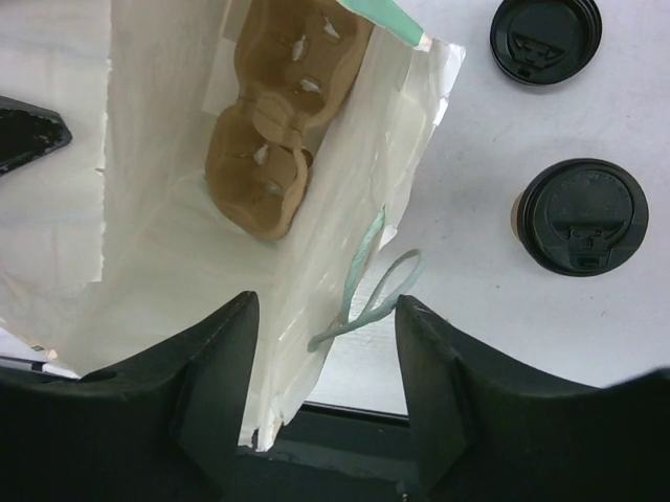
Relative to the black lid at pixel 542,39, the gripper is on the left.
Left/right direction to push the bag at pixel 89,295 to the black lid: right.
versus the black lid, the bag at pixel 89,295 in camera depth: closer
The black lid is the target; the vertical direction the bag at pixel 89,295 needs to travel in the image is up.
